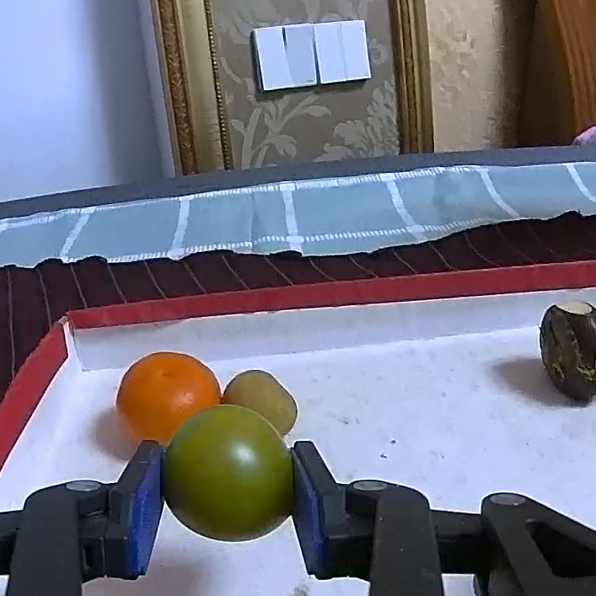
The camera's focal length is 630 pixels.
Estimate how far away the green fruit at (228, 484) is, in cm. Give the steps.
True size ≈ 3.2 cm
Edge pixels: (228, 405), (228, 540)
Apparent size = 540 − 405 = 135 px
Distance from the camera = focal length × true size ÷ apparent size = 630 × 3.2 ÷ 135 = 14.9 cm
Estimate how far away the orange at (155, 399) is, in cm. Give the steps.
True size ≈ 4.1 cm
Edge pixels: (123, 425), (202, 362)
Apparent size = √((202 − 123)² + (425 − 362)²) = 101 px
Distance from the camera = focal length × true size ÷ apparent size = 630 × 4.1 ÷ 101 = 25.6 cm
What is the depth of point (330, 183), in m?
0.55
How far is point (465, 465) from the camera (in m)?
0.23
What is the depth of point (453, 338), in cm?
30.4
